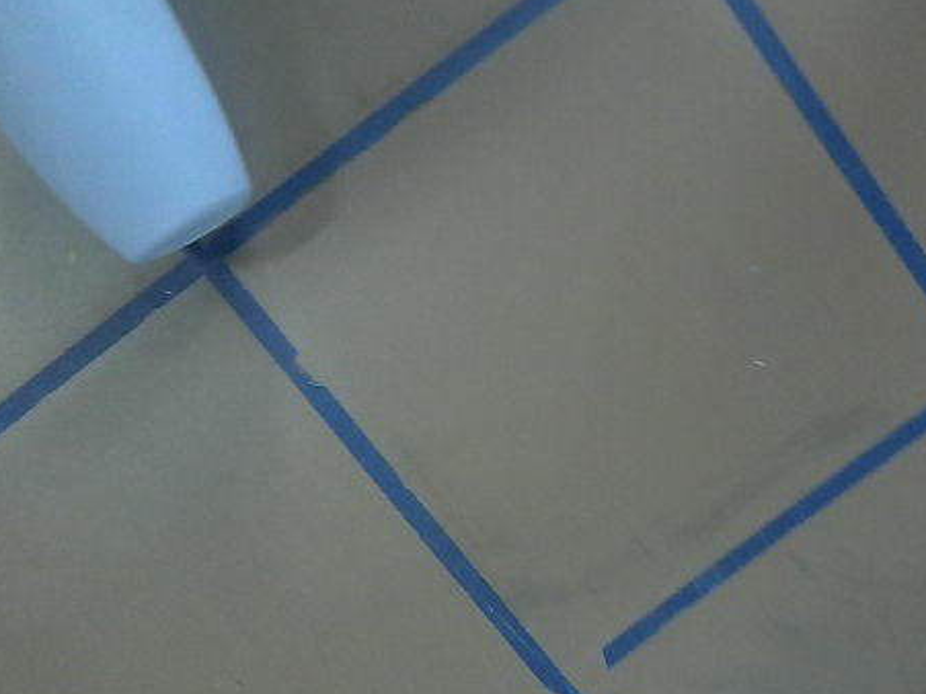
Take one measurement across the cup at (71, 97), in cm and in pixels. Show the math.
Actual size: about 7.0 cm
Opposite edges: (7, 135), (181, 33)
Apparent size = sqrt((181 - 7)^2 + (135 - 33)^2) = 202 px
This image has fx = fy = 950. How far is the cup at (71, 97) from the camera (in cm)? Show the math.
Distance from the camera = focal length * actual size / apparent size = 950 * 7.0 / 202 = 32.9 cm
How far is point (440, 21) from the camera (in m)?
0.392
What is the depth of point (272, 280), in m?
0.400
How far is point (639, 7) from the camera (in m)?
0.396
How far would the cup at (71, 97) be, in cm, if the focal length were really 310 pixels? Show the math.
Distance from the camera = focal length * actual size / apparent size = 310 * 7.0 / 202 = 10.7 cm
